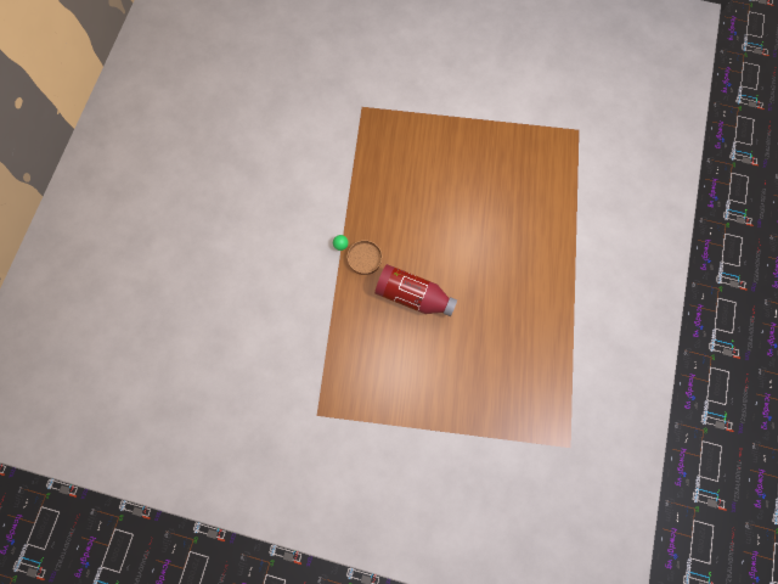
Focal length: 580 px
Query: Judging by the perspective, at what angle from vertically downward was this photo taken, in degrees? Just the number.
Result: 16
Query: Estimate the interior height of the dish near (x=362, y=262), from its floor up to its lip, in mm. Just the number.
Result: 11
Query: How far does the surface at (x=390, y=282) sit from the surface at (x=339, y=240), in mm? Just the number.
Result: 123
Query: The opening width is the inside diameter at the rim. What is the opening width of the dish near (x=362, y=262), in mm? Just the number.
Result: 58
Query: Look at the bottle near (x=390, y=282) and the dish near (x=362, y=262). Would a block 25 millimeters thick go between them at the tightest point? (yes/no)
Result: no
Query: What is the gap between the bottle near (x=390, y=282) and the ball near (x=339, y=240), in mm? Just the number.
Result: 78
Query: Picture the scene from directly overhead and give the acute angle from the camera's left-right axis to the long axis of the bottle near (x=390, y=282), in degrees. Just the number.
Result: 22
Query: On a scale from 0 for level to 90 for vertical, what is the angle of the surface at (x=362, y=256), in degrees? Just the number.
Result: 0
